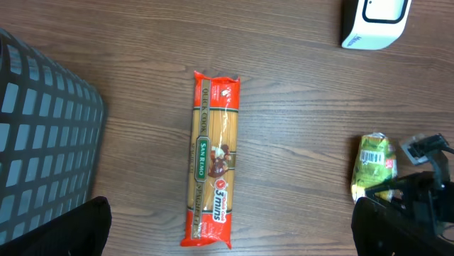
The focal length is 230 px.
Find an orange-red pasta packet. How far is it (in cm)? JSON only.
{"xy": [216, 98], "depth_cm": 41.7}
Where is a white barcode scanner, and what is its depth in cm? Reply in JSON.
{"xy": [374, 17], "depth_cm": 39.0}
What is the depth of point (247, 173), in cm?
44.3
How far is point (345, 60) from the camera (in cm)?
45.5
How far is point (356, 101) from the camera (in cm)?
45.2
